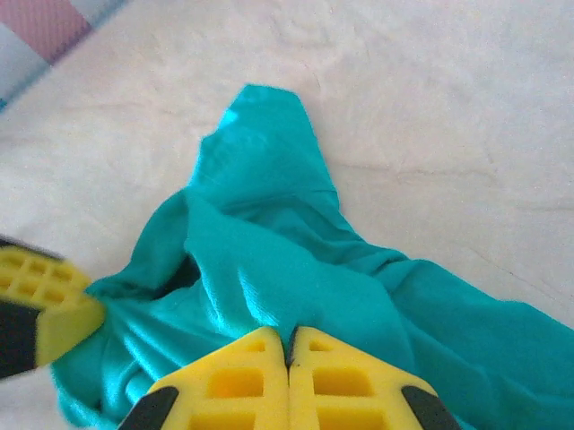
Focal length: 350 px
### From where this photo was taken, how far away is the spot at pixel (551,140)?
25.8 centimeters

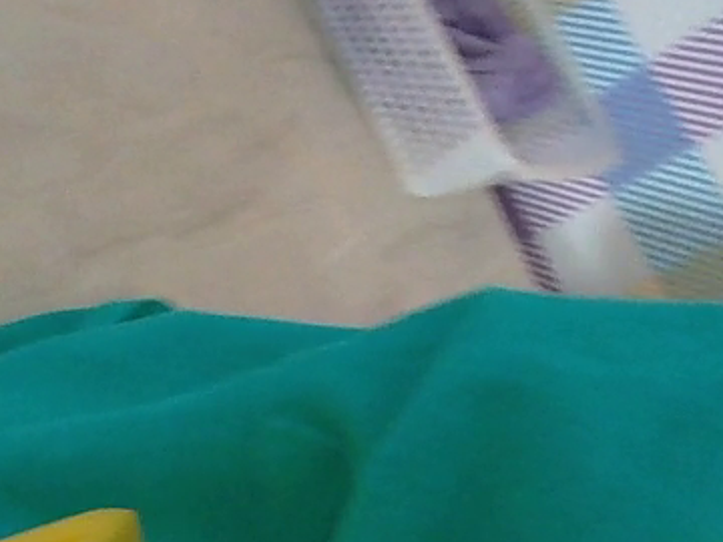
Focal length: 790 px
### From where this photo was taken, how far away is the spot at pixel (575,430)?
8.3 centimeters

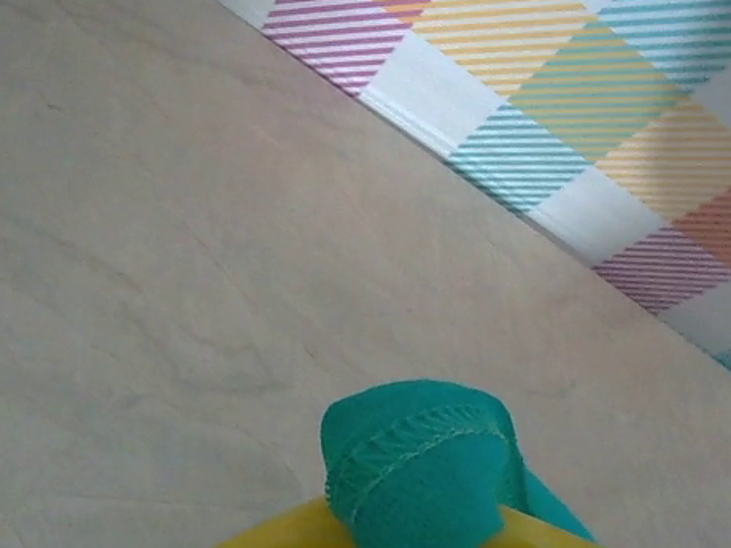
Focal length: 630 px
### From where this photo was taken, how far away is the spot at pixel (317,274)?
40.4 centimeters

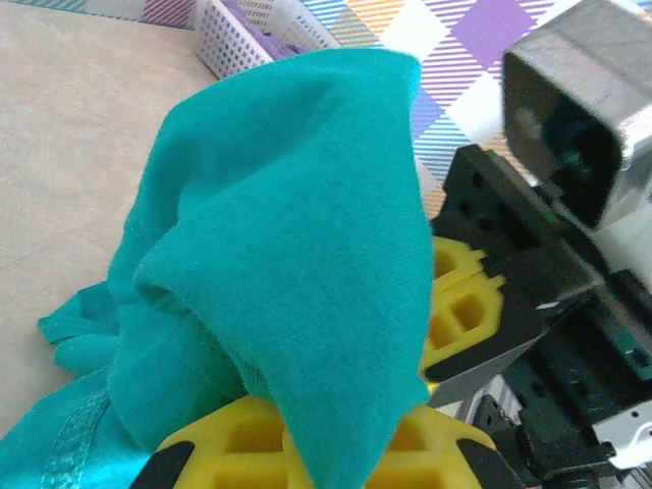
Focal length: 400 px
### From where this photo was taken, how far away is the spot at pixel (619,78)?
8.0 centimeters

